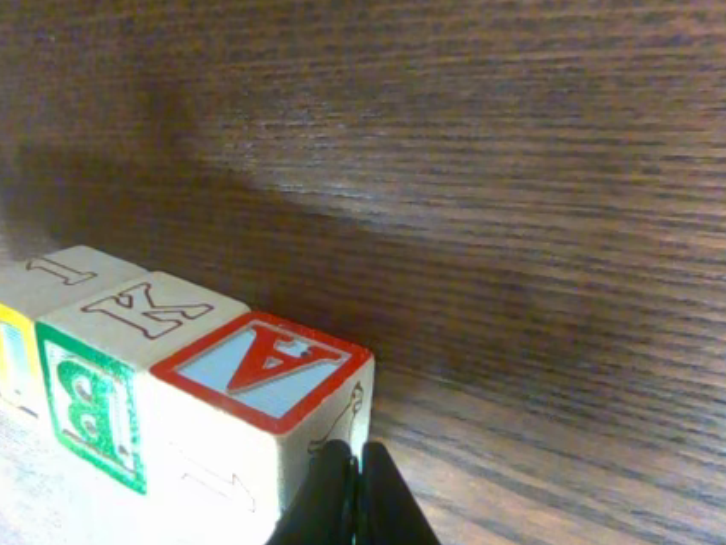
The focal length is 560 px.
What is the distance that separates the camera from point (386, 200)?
0.09 meters

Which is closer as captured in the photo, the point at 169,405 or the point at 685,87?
the point at 685,87

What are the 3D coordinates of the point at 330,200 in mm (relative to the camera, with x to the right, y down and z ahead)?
(-6, -13, 100)

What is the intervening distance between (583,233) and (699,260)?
15mm

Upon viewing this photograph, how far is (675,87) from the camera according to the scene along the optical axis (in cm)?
6.9

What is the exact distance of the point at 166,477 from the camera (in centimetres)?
9.8

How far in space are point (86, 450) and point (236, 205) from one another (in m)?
0.06

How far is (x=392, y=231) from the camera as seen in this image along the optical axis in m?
0.10

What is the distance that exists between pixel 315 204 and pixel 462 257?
0.03m

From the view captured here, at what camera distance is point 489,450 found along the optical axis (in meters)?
0.10

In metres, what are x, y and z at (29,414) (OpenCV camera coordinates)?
(-0.071, 0.030, 0.117)

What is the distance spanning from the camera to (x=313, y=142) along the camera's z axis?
0.321 feet

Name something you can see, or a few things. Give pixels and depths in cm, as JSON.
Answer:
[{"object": "green-faced block", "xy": [89, 393], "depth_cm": 10.2}]

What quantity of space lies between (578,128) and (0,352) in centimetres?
11.9

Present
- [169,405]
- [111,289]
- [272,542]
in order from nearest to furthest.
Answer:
[272,542] < [169,405] < [111,289]

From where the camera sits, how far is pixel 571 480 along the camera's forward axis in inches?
3.67

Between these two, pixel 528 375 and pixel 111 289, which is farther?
pixel 111 289

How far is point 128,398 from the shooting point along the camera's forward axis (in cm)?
9.6
